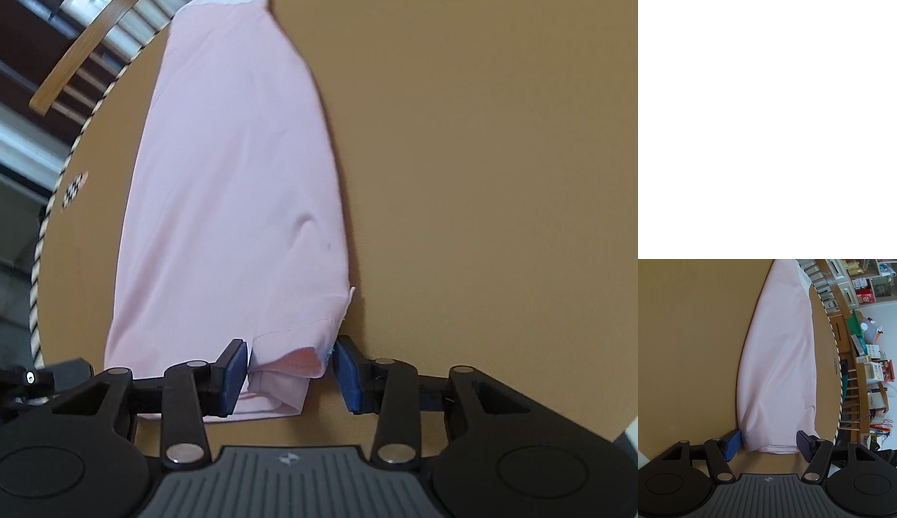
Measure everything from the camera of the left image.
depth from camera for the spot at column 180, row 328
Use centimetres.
22.3 centimetres
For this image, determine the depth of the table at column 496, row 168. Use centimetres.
20.0 centimetres
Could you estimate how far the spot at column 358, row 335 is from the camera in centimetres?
20.3 centimetres
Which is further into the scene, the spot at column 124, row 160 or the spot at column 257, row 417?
the spot at column 124, row 160
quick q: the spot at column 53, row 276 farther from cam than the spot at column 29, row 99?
no
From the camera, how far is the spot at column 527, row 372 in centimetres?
15.4 centimetres
